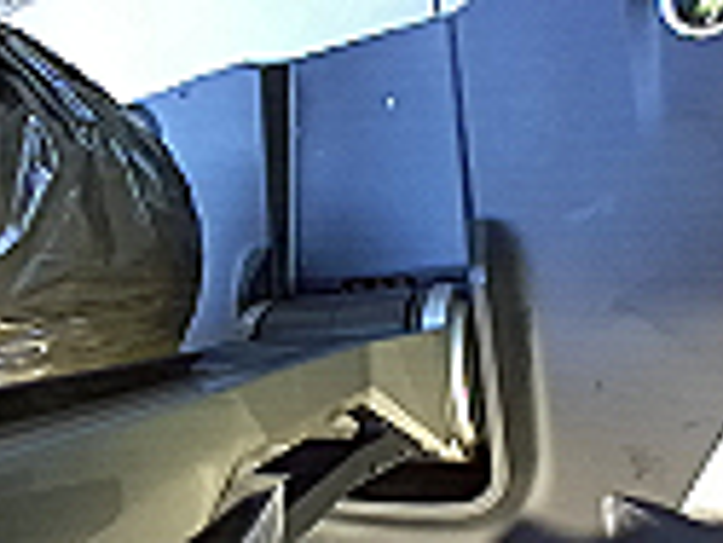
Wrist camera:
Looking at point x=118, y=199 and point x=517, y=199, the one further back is point x=517, y=199.
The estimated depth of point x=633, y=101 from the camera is thirty-eight centimetres.
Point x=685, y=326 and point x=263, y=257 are thirty-seven centimetres apart.
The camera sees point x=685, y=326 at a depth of thirty-seven centimetres.
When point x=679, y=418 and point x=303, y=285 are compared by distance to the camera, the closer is point x=679, y=418.
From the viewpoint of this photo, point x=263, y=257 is fifty-two centimetres away.
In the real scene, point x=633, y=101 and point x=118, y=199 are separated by thirty-six centimetres, point to point.
